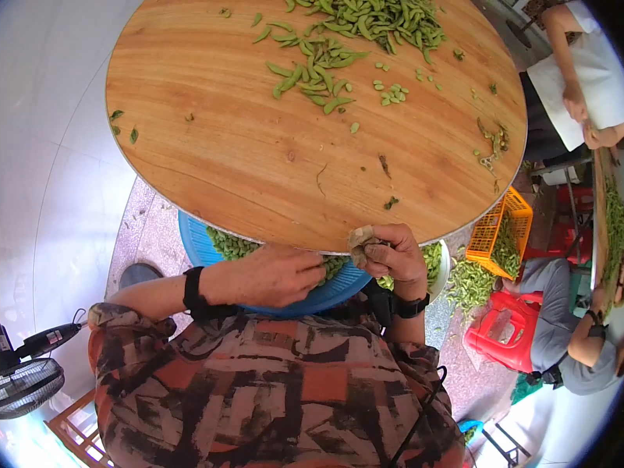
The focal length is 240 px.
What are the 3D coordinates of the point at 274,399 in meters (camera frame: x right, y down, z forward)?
(-0.035, 0.174, 0.206)

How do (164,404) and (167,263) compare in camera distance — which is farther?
(167,263)

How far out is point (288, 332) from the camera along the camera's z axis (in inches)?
11.95

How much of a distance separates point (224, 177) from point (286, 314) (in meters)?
0.234

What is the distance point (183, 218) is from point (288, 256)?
0.775 ft

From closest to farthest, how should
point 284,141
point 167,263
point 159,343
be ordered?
point 159,343 → point 284,141 → point 167,263

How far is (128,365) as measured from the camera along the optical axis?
0.182 metres

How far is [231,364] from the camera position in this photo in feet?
0.800

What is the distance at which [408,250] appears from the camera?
0.988 ft

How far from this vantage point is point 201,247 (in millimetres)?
412

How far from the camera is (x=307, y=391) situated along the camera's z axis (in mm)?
220

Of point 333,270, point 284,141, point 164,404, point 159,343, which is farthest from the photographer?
point 333,270

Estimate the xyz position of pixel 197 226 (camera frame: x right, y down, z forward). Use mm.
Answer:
(-225, -14, 433)

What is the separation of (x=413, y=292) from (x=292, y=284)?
19.5 centimetres

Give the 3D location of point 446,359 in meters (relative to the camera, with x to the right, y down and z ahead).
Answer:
(0.867, 0.792, 1.184)

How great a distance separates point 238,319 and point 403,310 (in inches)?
10.23

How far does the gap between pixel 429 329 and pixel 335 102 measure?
4.151 feet

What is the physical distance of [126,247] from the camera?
1060 millimetres

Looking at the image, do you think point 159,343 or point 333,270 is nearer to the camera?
point 159,343

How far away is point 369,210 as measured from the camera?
1.174 ft

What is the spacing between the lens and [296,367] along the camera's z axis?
255 millimetres

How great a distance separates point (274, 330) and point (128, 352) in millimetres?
196

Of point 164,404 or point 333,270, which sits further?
point 333,270
